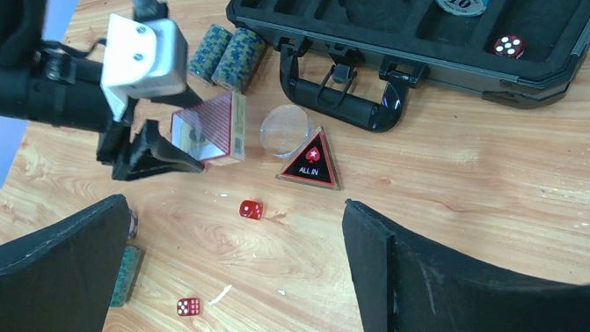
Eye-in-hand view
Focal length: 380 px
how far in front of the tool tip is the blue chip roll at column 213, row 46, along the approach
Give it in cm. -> 31.7 centimetres forward.
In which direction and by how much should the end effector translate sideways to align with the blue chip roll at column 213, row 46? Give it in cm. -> 3.9 centimetres to the left.
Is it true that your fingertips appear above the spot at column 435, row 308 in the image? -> Yes.
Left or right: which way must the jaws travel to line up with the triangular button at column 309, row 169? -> Going by the photo, right.
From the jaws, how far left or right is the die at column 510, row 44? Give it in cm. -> 19.4 centimetres to the right or so.
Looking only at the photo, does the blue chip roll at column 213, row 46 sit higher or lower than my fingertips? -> In the photo, the blue chip roll at column 213, row 46 appears higher than the fingertips.
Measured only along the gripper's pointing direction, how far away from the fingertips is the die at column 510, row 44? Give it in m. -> 0.156 metres.
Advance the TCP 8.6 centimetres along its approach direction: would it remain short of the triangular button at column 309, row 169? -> yes
